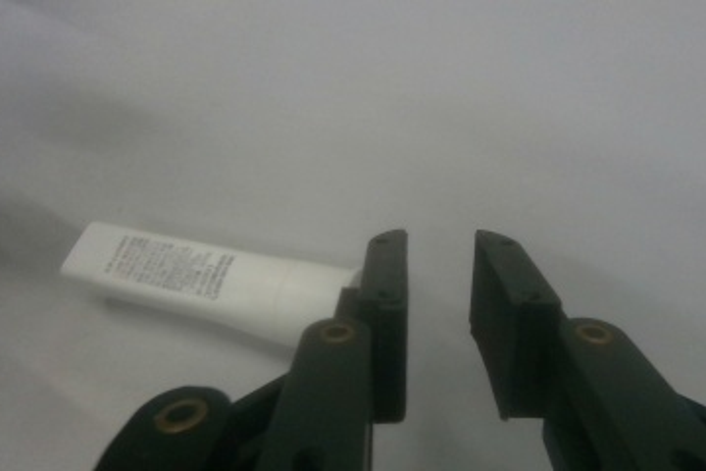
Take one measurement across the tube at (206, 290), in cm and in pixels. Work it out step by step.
Physical size ≈ 2.1 cm
Endpoints: (202, 317), (214, 246)
Size in the image = √((214 − 202)² + (317 − 246)²) = 72 px
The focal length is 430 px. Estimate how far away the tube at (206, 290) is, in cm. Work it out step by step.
Depth = focal length × physical size ÷ size in the image = 430 × 2.1 ÷ 72 = 12.5 cm
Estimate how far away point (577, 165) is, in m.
0.152
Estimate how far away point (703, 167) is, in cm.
14.8
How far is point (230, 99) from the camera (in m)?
0.178
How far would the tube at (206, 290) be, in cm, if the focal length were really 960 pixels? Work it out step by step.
Depth = focal length × physical size ÷ size in the image = 960 × 2.1 ÷ 72 = 28.0 cm
